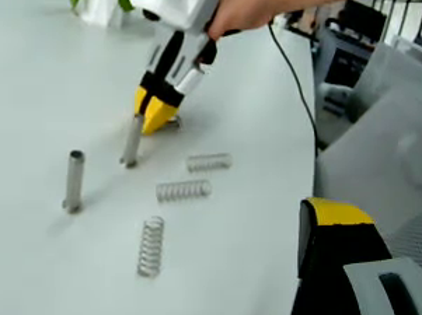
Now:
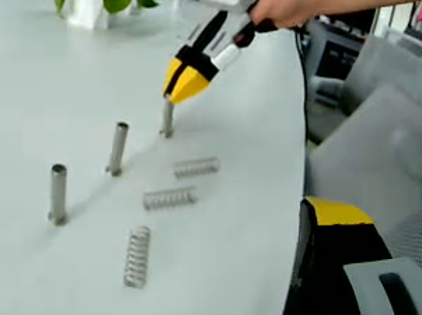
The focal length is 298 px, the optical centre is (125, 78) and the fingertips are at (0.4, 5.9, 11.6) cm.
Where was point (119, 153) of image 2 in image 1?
[134, 145]
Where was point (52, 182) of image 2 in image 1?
[69, 169]
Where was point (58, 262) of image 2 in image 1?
[71, 250]
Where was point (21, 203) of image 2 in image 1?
[34, 193]
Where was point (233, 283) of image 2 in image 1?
[243, 276]
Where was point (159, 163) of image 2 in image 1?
[171, 156]
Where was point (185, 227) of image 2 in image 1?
[198, 219]
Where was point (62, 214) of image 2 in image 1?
[77, 203]
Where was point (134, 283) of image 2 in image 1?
[147, 273]
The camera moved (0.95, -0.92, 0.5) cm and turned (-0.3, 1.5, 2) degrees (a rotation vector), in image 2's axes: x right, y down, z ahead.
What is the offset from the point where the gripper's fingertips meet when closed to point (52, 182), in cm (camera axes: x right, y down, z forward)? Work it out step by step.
In image 1: (69, 169)
Lens distortion: too large to triangulate
Estimated depth: about 20.5 cm
Right of the camera: about -5.3 cm
Down from the camera: about 7.7 cm
Offset = (right, down, depth) - fingertips = (-5.3, 7.7, 20.5) - (0.4, 5.9, 11.6) = (-5.7, 1.8, 8.9) cm
Would the fingertips close on that exact spot? no
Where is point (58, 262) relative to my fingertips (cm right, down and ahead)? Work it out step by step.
In image 1: (71, 250)
Lens distortion: too large to triangulate
Estimated depth: about 18.9 cm
Right of the camera: about -5.0 cm
Down from the camera: about 13.9 cm
Offset = (right, down, depth) - fingertips = (-5.0, 13.9, 18.9) - (0.4, 5.9, 11.6) = (-5.4, 8.0, 7.3) cm
Would the fingertips close on that exact spot? no
